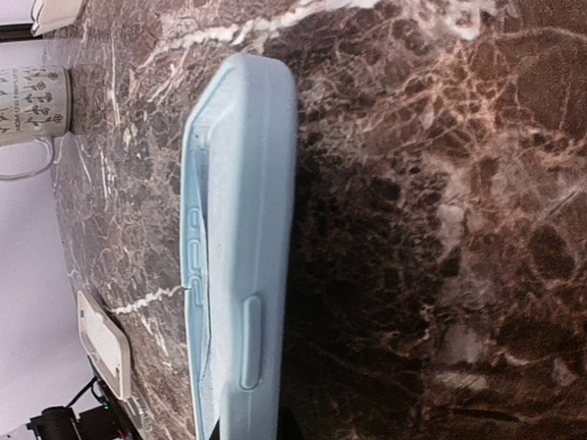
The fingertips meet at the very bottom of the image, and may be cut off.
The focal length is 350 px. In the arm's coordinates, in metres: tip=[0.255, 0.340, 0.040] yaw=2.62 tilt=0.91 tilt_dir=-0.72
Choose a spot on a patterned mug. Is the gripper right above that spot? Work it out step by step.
Patterned mug: at (15, 106)
Spot straight below the gripper: (316, 387)
Offset right in the picture ~ -0.333 m
Offset up in the picture ~ 0.135 m
Picture right, in the arm's axes = (cos(yaw), sin(yaw)) = (cos(2.62), sin(2.62)) = (-0.867, 0.498)
Picture up, in the arm's axes = (-sin(yaw), cos(yaw)) = (-0.498, -0.867)
Move = offset right * picture right + offset up * picture up = -0.333 * (-0.867, 0.498) + 0.135 * (-0.498, -0.867) = (0.221, -0.283) m
New position = tip + move = (0.255, 0.340) + (0.221, -0.283) = (0.476, 0.057) m
Distance to move = sqrt(0.221**2 + (-0.283)**2) = 0.359 m
Lined up (within 0.02 m)? 0.359 >= 0.02, so no
